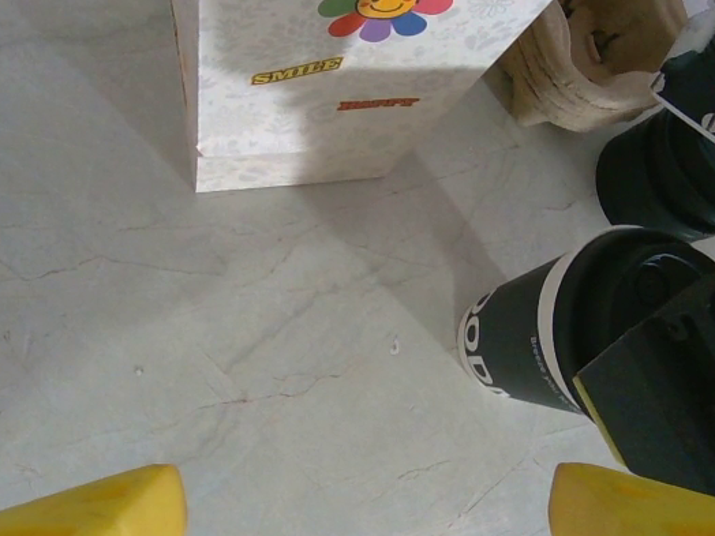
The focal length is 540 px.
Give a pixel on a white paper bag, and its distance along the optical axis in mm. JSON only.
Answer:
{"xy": [330, 85], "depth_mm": 207}

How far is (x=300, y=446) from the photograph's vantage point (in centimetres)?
27.9

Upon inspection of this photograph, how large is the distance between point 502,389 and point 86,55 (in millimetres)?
284

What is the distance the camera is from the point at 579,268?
21.3 centimetres

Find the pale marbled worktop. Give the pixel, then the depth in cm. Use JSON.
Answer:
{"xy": [139, 304], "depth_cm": 27.0}

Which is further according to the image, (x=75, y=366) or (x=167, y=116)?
(x=167, y=116)

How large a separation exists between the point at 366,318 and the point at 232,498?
0.118 meters

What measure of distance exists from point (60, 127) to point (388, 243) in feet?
0.603

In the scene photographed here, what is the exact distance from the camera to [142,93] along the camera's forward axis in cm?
29.2

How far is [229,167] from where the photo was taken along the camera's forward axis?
0.263 metres

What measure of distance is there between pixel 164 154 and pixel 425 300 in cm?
16.6

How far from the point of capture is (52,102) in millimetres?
277

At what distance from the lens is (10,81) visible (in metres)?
0.273

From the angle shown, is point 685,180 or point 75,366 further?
point 685,180

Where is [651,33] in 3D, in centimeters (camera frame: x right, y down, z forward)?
(17.7, -14.1, 32.4)

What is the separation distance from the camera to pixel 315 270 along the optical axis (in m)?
0.301

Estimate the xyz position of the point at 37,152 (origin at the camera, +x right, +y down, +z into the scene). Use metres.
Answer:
(-0.160, -0.058, 0.270)

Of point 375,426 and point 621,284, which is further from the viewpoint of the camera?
point 375,426

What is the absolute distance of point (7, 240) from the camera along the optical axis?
25.8 cm
